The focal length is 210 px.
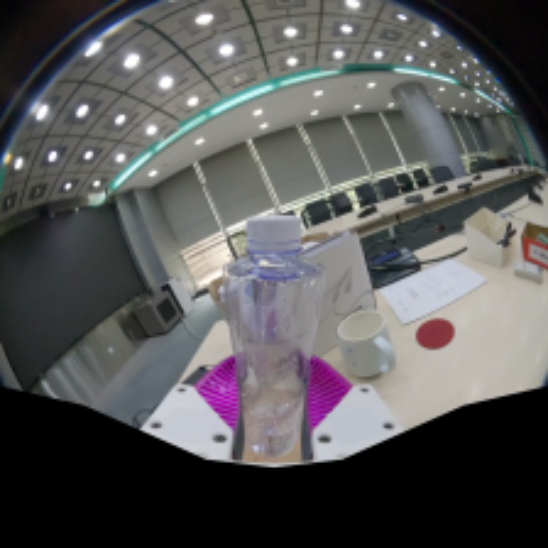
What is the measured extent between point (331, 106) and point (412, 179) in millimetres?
3066

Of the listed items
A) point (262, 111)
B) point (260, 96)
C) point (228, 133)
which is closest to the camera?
point (260, 96)

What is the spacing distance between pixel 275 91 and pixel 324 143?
257.3 centimetres

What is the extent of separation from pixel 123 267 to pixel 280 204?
12.557ft

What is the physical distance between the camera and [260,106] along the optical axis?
2912 millimetres

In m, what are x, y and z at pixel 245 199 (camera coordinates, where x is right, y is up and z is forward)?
(-0.710, 1.773, 4.920)

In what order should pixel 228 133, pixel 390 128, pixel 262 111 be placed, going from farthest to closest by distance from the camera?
1. pixel 390 128
2. pixel 228 133
3. pixel 262 111

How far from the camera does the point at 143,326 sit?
3480mm

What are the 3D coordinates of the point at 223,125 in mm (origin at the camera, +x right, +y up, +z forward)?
(-961, 2744, 3210)

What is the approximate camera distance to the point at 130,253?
367.1 cm

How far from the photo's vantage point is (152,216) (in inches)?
166.38

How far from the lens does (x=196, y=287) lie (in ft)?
16.92

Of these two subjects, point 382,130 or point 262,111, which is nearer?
point 262,111

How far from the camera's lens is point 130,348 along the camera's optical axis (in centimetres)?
305.7

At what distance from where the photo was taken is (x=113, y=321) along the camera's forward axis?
2.91 meters

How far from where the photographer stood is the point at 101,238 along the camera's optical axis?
2.99m

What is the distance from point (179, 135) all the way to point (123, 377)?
401.1cm

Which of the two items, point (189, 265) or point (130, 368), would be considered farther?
point (189, 265)

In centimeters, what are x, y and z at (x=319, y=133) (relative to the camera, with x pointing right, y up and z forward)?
(114.3, 363.0, 460.9)

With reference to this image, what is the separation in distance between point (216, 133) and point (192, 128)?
784 mm

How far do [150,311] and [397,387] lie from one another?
152.08 inches

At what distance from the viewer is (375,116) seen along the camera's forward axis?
4437mm

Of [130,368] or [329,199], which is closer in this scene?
[130,368]
